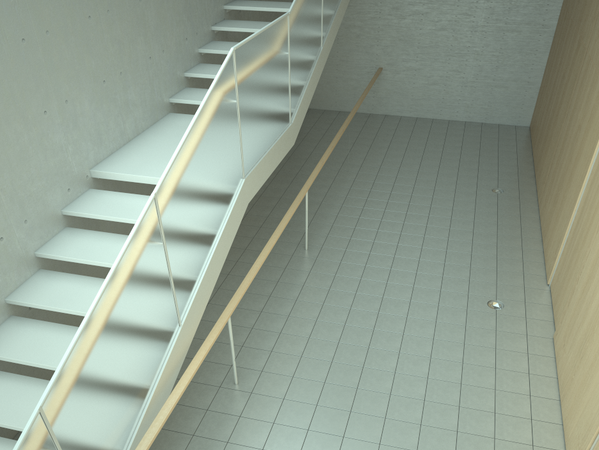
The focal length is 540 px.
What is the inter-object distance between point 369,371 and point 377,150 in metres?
6.00

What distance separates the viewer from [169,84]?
7.06 meters

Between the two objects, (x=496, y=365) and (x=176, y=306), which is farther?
(x=496, y=365)

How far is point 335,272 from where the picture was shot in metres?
6.92

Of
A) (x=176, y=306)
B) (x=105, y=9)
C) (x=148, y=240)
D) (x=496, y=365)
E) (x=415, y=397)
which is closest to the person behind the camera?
(x=148, y=240)

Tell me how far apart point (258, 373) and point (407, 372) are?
4.88ft

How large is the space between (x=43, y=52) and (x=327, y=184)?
16.6ft

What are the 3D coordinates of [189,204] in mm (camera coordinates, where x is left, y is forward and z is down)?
(789, 4126, -129)

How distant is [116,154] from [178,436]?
9.63ft

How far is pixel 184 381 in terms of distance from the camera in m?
3.93

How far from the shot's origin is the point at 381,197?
29.1 feet

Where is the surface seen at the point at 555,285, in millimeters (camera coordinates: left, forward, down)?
(-2954, 6310, 678)

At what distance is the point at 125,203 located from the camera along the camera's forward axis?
207 inches

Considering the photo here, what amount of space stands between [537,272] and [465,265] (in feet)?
2.87

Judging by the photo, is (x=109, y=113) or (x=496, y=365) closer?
(x=496, y=365)

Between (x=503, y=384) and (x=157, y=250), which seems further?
(x=503, y=384)

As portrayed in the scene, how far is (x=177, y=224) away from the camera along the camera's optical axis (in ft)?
13.0

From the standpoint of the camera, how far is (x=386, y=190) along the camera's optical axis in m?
9.07

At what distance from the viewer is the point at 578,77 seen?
25.5 ft

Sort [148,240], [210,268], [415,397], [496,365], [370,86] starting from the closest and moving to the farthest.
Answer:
[148,240] < [210,268] < [415,397] < [496,365] < [370,86]

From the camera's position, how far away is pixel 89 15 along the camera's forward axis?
5542mm

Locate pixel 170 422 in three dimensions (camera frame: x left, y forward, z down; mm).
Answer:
(1174, 4651, 1726)

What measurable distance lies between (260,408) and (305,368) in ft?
2.30
